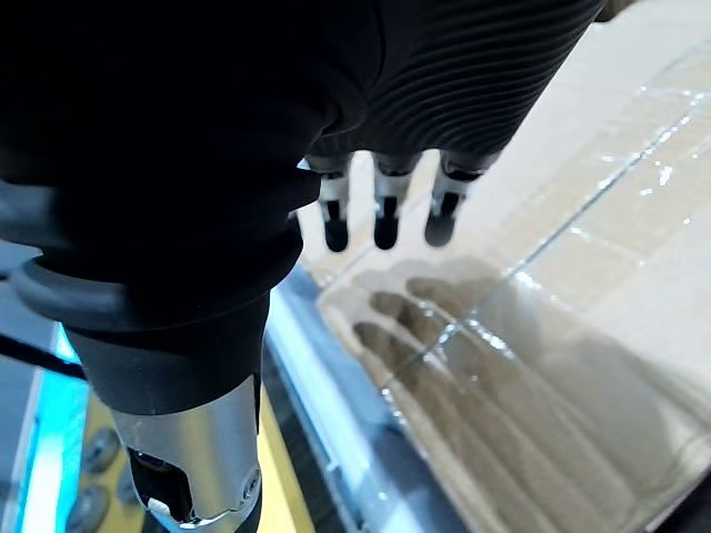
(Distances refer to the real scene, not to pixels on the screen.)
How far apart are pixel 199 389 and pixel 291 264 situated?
29 millimetres

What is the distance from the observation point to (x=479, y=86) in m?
0.062

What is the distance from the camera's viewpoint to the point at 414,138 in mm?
81

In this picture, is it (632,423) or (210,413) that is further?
(632,423)

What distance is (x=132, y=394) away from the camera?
0.061 metres

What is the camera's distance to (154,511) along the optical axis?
73mm

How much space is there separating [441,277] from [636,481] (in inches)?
4.95

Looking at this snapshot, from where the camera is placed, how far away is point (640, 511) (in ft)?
0.400

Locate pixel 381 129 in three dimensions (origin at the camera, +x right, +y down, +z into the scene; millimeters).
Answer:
(8, -35, 78)

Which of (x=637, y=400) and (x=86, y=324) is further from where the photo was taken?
(x=637, y=400)

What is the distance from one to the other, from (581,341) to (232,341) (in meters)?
0.158

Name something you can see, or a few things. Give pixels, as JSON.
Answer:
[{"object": "cardboard box", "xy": [622, 167]}]

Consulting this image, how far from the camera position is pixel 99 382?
6.3cm

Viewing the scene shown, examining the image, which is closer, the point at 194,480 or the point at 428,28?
the point at 428,28

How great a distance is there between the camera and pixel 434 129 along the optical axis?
0.252 feet

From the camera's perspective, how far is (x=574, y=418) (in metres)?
0.147

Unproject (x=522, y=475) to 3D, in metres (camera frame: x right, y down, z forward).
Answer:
(0.076, 0.085, 0.147)

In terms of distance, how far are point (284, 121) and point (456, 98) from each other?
37mm
